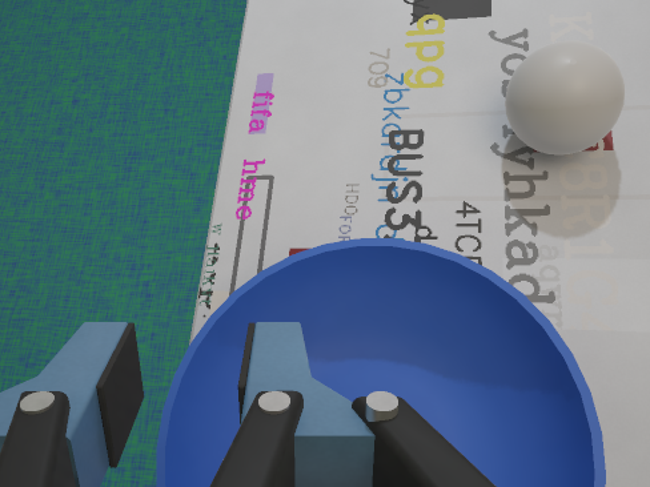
**Question:** I want to know the distance between the gripper fingertips and the spot at pixel (293, 216). Measure in mm.
**Answer:** 158

**Question:** Looking down the gripper's axis, how far ahead of the tips is the ball (mm)?
**Answer:** 127

**Question:** Fingertips: closer than 77 mm to the bowl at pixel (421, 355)?
**Answer:** no

**Question:** For alignment with the ball, what lateral step should the arm take (mm)? Positive means right.
**Answer:** 112

**Question:** As the gripper's camera sees it, which way, up or down, to aim at the ball?
**Answer:** up

